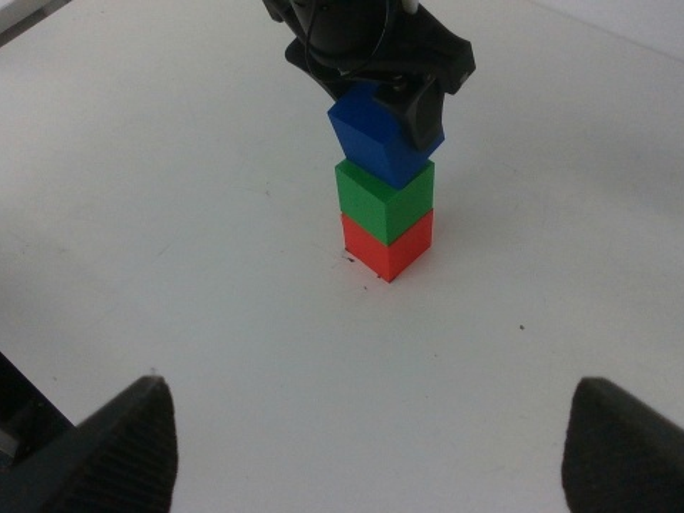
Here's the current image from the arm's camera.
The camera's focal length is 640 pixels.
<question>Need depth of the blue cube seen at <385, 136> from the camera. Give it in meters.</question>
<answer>about 0.38 m</answer>
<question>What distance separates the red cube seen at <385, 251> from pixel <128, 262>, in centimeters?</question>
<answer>about 22 cm</answer>
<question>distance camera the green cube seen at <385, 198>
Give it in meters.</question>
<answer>about 0.42 m</answer>
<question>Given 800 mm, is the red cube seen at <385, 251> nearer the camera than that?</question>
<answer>yep</answer>
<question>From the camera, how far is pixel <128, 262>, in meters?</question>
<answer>about 0.54 m</answer>
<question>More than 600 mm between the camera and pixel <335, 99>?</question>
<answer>nope</answer>
